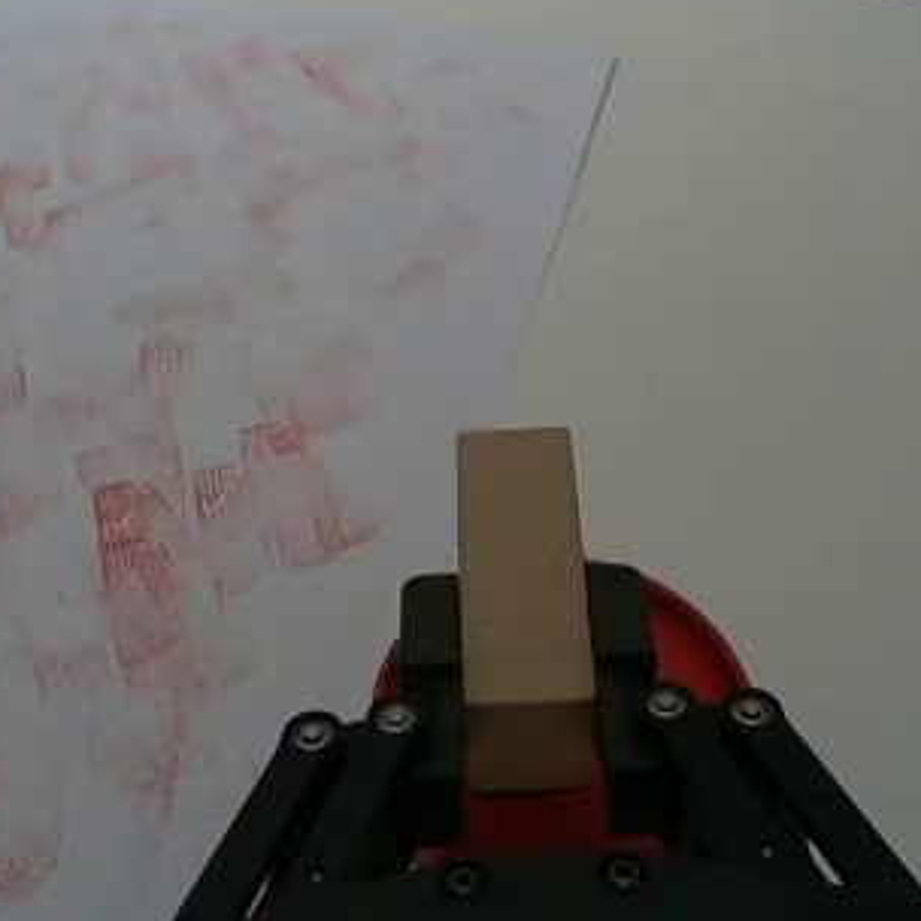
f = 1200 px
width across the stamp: 1.7 cm
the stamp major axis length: 5.0 cm
